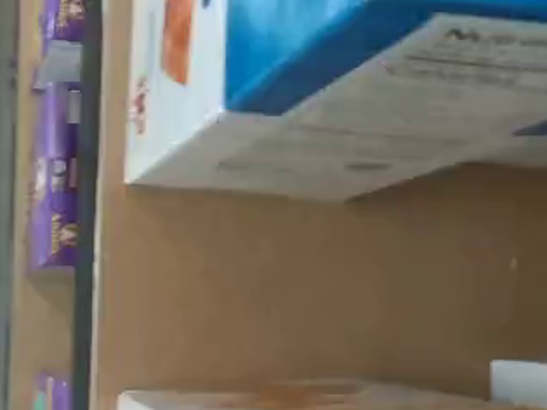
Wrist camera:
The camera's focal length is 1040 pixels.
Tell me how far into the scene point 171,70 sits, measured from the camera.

26.4 cm

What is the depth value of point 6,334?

103.2 cm

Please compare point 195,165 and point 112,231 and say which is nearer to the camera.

Point 195,165

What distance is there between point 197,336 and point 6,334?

74.1 cm

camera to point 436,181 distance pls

36.6 cm

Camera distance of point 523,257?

37.2 cm

